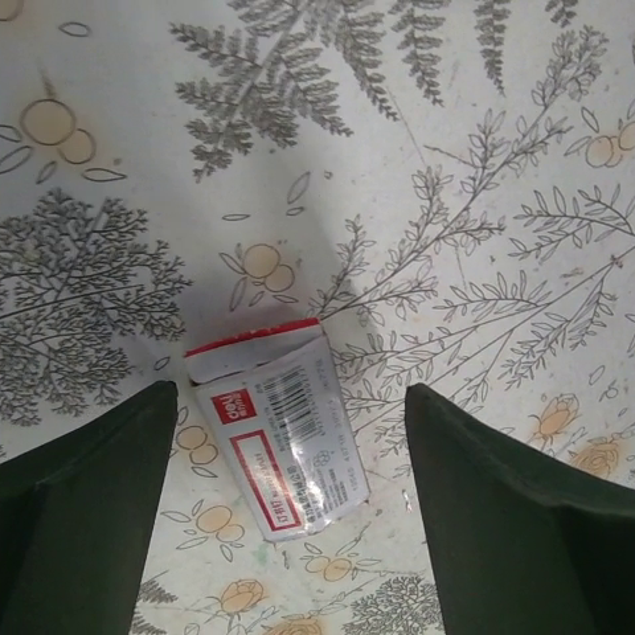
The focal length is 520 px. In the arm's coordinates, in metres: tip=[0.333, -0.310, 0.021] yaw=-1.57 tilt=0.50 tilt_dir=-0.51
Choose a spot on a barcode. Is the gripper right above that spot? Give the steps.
Barcode: pixel (287, 390)
Going straight down, the gripper lands at: (287, 388)
Gap right in the image ≈ -0.002 m
Gap up in the image ≈ 0.004 m
Image right, in the arm's axes = (cos(yaw), sin(yaw)) = (cos(-1.57), sin(-1.57)) = (0.001, -1.000)
Image up, in the arm's axes = (-sin(yaw), cos(yaw)) = (1.000, 0.001)
Move = gap right × image right + gap up × image up = -0.002 × (0.001, -1.000) + 0.004 × (1.000, 0.001) = (0.004, 0.002) m
Goal = tip + move = (0.333, -0.310) + (0.004, 0.002) = (0.337, -0.308) m
Distance to move = √(0.004² + 0.002²) = 0.004 m
Lined up (within 0.02 m)? 0.004 < 0.02, so yes
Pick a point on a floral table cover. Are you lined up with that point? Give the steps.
Floral table cover: pixel (122, 184)
Going straight down, the gripper lands at: (287, 388)
Gap right in the image ≈ -0.038 m
Gap up in the image ≈ 0.058 m
Image right, in the arm's axes = (cos(yaw), sin(yaw)) = (cos(-1.57), sin(-1.57)) = (0.001, -1.000)
Image up, in the arm's axes = (-sin(yaw), cos(yaw)) = (1.000, 0.001)
Move = gap right × image right + gap up × image up = -0.038 × (0.001, -1.000) + 0.058 × (1.000, 0.001) = (0.058, 0.038) m
Goal = tip + move = (0.333, -0.310) + (0.058, 0.038) = (0.391, -0.272) m
Distance to move = √(0.058² + 0.038²) = 0.069 m
Lined up (within 0.02 m)? 0.069 ≥ 0.02, so no
